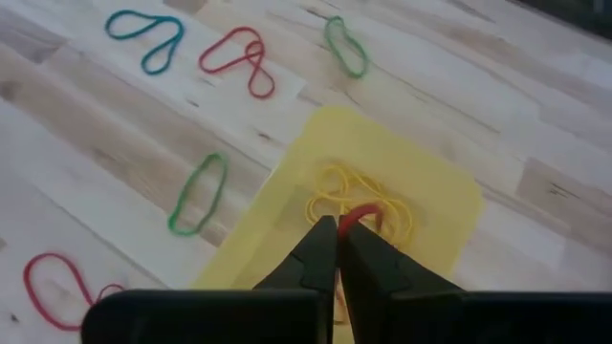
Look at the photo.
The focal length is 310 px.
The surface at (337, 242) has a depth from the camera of 86 mm.
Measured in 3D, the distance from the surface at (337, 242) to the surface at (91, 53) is 350 mm.
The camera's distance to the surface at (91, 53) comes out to 312 mm.
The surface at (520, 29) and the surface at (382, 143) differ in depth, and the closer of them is the surface at (382, 143).
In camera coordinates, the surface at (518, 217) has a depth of 267 mm.
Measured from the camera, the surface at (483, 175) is 279 mm away.
